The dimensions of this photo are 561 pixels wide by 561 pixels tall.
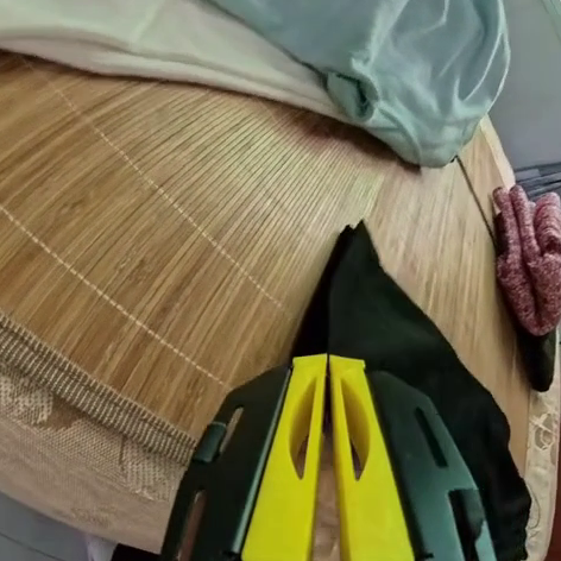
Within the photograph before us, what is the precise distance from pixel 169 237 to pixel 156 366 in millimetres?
81

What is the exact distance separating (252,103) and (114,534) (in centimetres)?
37.0

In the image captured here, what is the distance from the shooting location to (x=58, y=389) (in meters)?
0.143

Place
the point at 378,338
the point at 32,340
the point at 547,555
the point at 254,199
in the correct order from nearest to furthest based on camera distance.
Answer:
1. the point at 32,340
2. the point at 254,199
3. the point at 378,338
4. the point at 547,555

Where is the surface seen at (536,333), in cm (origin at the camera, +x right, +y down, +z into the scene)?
(79.2, 12.3, 84.5)

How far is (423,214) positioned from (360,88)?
251 mm

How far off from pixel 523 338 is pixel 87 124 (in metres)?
1.162

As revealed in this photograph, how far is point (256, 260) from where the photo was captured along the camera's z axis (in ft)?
0.846

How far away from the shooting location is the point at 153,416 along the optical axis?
17.0 centimetres

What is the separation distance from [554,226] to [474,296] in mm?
425

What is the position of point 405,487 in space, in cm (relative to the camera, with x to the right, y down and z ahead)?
(2.8, 4.6, 6.3)

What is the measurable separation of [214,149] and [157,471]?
22.9 cm

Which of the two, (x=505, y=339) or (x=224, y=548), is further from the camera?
(x=505, y=339)

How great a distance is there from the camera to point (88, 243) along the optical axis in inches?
6.93

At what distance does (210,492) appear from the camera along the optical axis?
66 millimetres

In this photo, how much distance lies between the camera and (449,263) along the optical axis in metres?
0.564

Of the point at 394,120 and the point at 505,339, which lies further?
the point at 505,339

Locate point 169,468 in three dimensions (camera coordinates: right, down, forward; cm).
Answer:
(-6.8, 10.4, 16.9)

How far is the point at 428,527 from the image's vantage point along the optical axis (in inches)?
2.05

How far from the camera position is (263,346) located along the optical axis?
23.9cm

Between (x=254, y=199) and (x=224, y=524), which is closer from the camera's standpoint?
(x=224, y=524)

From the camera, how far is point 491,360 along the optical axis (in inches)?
25.66

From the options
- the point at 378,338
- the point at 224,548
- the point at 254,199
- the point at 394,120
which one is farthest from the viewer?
the point at 394,120
